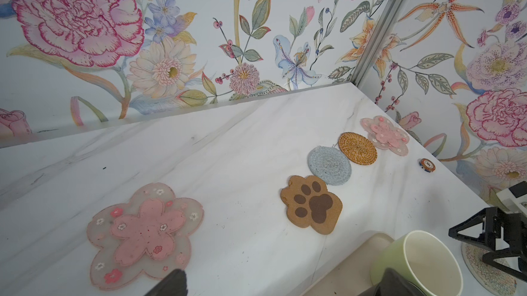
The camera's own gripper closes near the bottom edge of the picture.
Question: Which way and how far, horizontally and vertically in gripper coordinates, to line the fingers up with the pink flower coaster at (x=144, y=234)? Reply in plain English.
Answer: Move the gripper 20.8 centimeters to the left and 13.3 centimeters down.

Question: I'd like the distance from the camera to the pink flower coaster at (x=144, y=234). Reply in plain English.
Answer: About 30.2 centimeters.

